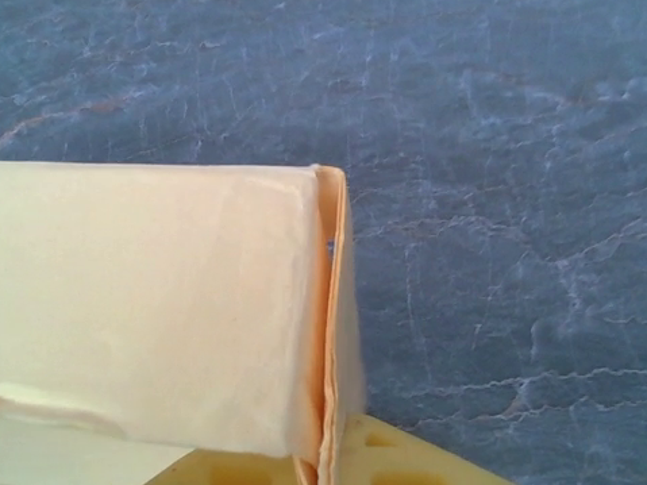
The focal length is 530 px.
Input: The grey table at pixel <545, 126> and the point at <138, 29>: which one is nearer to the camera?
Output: Going with the grey table at pixel <545, 126>.
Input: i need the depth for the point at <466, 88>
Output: The point at <466, 88> sits about 8.9 inches away.
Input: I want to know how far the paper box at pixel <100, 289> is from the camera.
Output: Depth: 3.4 inches.
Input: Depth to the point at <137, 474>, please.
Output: Somewhere near 6.1 inches.
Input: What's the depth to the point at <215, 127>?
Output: About 10.1 inches from the camera.
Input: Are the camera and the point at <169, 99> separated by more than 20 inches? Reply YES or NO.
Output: NO.
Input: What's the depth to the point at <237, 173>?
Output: Roughly 3.7 inches from the viewpoint.
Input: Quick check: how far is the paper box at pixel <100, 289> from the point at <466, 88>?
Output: Looks like 7.3 inches.
